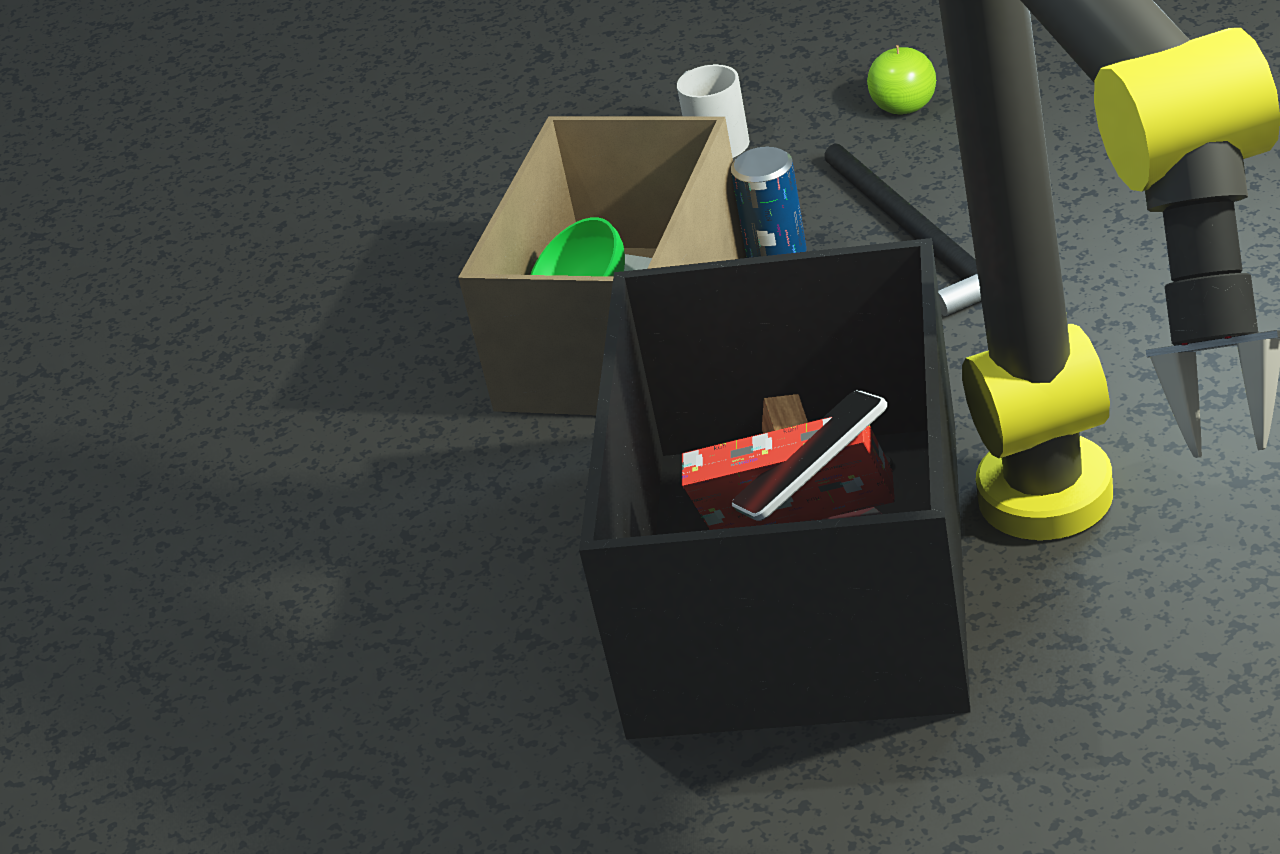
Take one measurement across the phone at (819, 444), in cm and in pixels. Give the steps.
Actual span ≈ 15.4 cm
Endpoints: (744, 513), (874, 395)
Span in the image = sqrt((874 - 744)^2 + (513 - 395)^2) = 176 px
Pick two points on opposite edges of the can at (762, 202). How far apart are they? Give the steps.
Actual span ≈ 6.4 cm
Endpoints: (737, 206), (797, 197)
Span in the image = sqrt((797 - 737)^2 + (206 - 197)^2) = 61 px
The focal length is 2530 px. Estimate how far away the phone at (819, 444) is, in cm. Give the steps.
Depth = focal length * actual span / span in the image = 2530 * 15.4 / 176 = 221.4 cm
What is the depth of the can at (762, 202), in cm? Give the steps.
Depth = focal length * actual span / span in the image = 2530 * 6.4 / 61 = 265.4 cm
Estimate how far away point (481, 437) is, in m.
2.594
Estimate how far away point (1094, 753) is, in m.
2.103
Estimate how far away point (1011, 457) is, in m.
2.308
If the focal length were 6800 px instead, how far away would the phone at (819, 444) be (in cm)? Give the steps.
Depth = focal length * actual span / span in the image = 6800 * 15.4 / 176 = 595.0 cm
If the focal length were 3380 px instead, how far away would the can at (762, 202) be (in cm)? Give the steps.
Depth = focal length * actual span / span in the image = 3380 * 6.4 / 61 = 354.6 cm
